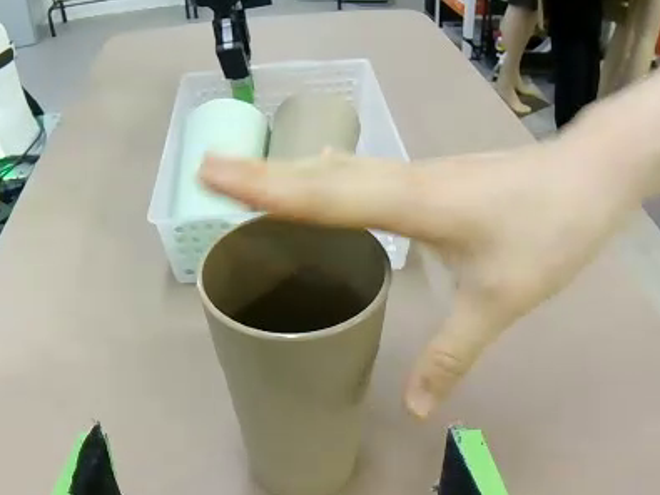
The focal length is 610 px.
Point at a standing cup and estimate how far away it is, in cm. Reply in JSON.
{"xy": [294, 363], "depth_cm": 24.9}
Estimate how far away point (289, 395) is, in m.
0.26
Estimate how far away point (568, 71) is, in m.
1.88
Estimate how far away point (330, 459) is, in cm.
31.2
